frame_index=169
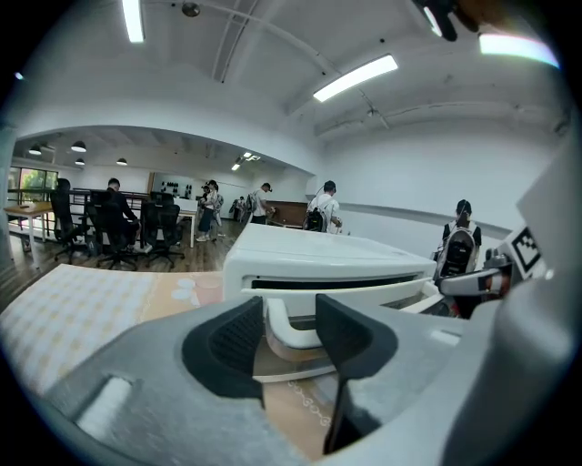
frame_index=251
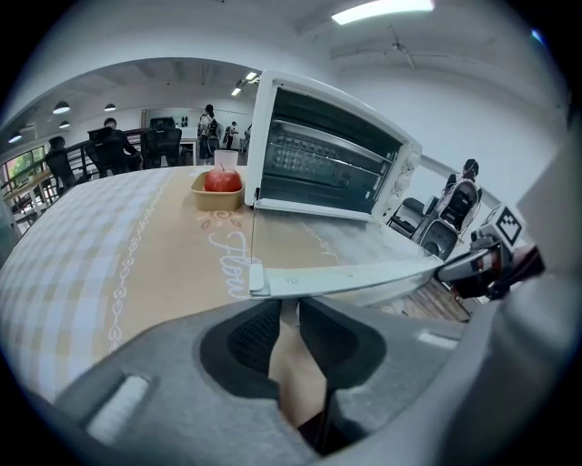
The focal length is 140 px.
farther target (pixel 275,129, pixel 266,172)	pixel 266,172
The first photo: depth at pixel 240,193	4.9 m
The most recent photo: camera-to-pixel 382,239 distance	0.3 m
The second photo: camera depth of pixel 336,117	0.2 m
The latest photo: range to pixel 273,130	0.2 m
